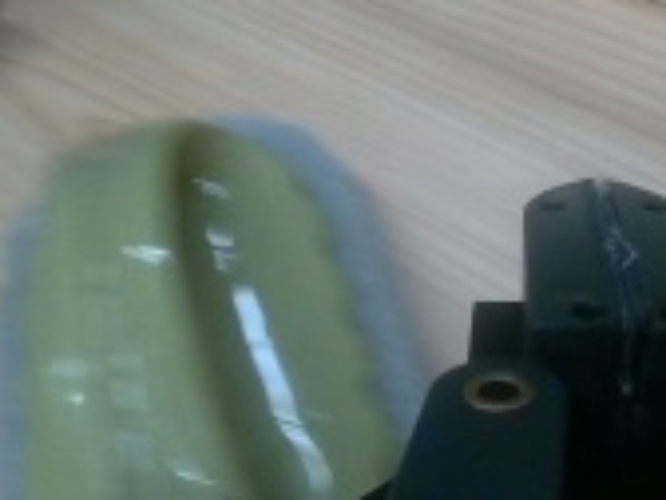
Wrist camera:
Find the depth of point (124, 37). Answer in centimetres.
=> Approximately 27.1 centimetres.
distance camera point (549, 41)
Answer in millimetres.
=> Roughly 233 millimetres.
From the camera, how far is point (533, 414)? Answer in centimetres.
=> I'd estimate 6.8 centimetres.
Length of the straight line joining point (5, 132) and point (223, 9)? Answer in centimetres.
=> Around 7.0 centimetres, point to point.
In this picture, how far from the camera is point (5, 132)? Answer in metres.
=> Maybe 0.257 metres.
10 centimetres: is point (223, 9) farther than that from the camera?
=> yes
